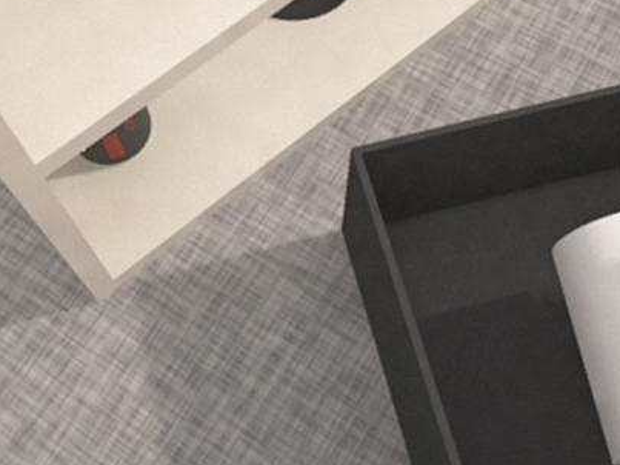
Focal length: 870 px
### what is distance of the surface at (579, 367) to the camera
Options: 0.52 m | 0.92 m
0.52 m

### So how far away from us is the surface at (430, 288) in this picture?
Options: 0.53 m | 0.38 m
0.53 m

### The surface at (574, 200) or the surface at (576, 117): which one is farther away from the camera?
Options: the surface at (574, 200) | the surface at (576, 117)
the surface at (574, 200)

